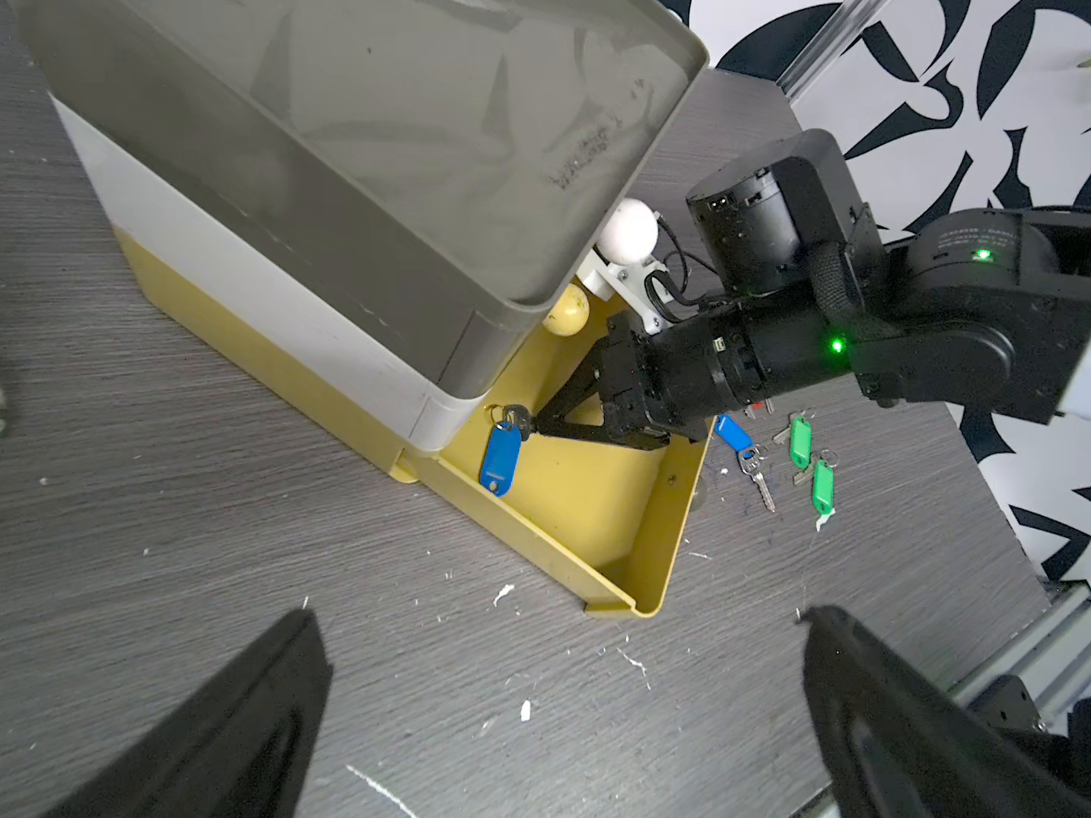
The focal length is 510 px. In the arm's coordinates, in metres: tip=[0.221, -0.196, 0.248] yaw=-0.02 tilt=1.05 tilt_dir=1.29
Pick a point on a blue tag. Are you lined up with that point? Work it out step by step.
Blue tag: at (500, 457)
Going straight down, the gripper lands at: (380, 658)
Gap right in the picture ≈ 0.060 m
Gap up in the picture ≈ 0.112 m
Picture right, in the arm's axes = (cos(yaw), sin(yaw)) = (cos(-0.02), sin(-0.02)) = (1.000, -0.020)
Picture up, in the arm's axes = (-sin(yaw), cos(yaw)) = (0.020, 1.000)
Move = gap right × picture right + gap up × picture up = 0.060 × (1.000, -0.020) + 0.112 × (0.020, 1.000) = (0.062, 0.111) m
New position = tip + move = (0.221, -0.196) + (0.062, 0.111) = (0.283, -0.085) m
Distance to move = √(0.062² + 0.111²) = 0.127 m
Lined up (within 0.02 m)? 0.127 ≥ 0.02, so no
